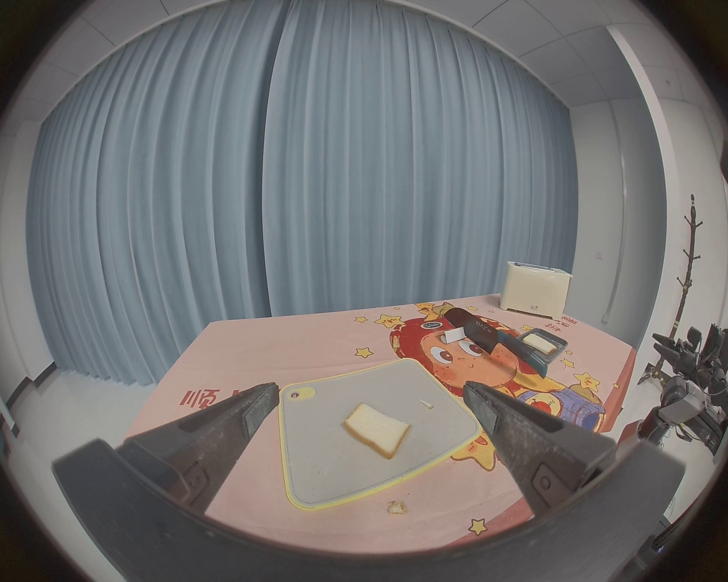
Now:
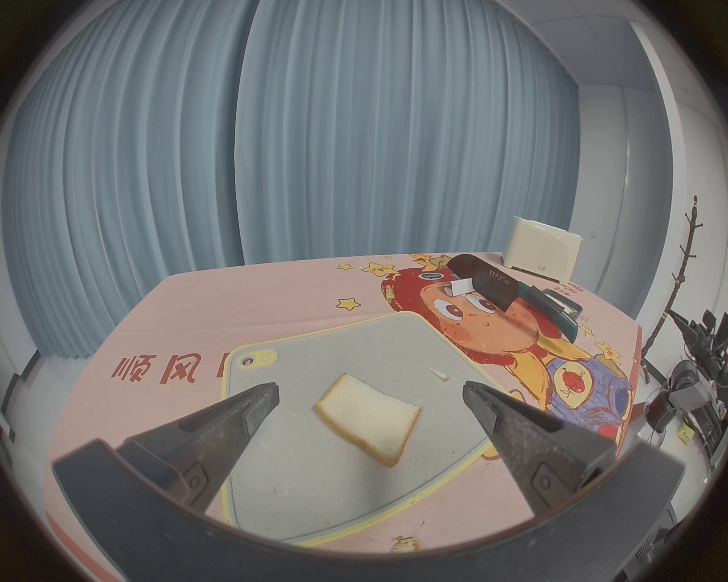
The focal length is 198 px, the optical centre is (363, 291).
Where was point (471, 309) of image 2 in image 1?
[460, 353]
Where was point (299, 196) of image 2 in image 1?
[319, 249]
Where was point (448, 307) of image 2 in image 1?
[442, 353]
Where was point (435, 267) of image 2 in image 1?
[436, 316]
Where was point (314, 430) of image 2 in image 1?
[342, 437]
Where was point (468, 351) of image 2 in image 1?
[452, 388]
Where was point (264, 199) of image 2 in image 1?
[288, 251]
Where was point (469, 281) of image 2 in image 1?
[461, 329]
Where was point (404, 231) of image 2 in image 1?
[413, 276]
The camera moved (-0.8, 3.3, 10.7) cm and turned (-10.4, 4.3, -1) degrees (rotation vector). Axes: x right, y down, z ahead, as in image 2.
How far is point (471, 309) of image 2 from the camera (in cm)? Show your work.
In image 1: (460, 353)
Lens distortion: too large to triangulate
Depth by eye ≈ 31.1 cm
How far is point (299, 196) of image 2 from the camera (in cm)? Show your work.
In image 1: (319, 249)
Lens distortion: too large to triangulate
Depth by eye ≈ 84.9 cm
